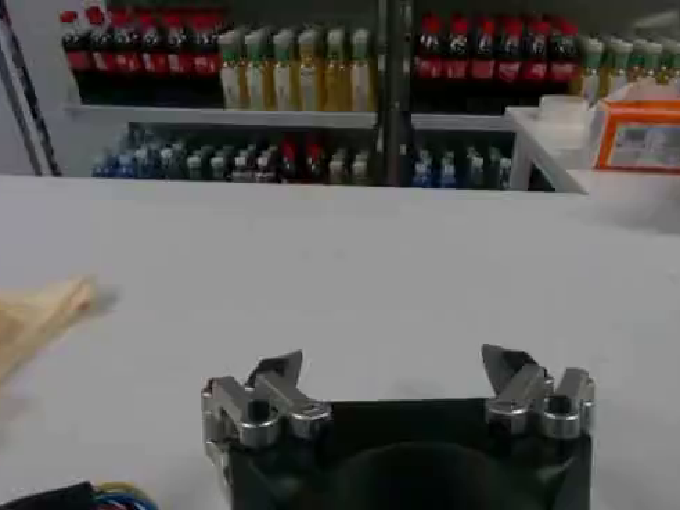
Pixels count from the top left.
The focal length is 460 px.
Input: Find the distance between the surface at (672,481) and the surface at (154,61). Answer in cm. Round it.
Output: Roughly 144 centimetres in a straight line.
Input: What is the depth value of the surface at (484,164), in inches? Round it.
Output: That's 52 inches.
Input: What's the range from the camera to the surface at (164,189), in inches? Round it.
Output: Estimated at 24 inches.
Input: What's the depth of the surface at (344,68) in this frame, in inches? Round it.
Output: That's 49 inches.
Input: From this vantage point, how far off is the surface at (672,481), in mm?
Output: 224 millimetres from the camera.
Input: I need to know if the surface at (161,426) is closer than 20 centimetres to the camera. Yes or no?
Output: no
